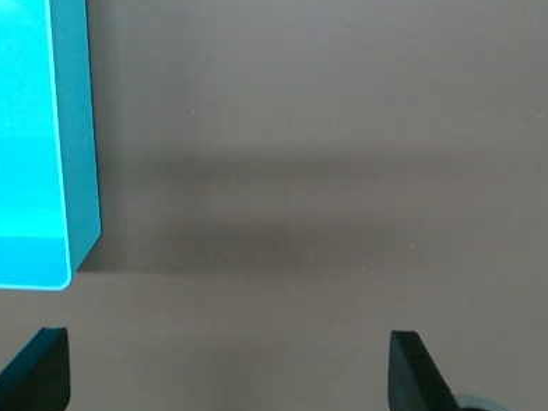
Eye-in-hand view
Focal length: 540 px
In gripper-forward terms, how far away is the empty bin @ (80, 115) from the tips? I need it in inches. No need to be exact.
It's 14 in.
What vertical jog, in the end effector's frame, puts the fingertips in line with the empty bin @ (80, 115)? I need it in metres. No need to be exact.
Shift 0.05 m up.
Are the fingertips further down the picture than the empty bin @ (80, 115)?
Yes.
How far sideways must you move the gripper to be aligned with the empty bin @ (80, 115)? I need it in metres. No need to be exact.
My estimate is 0.17 m left.
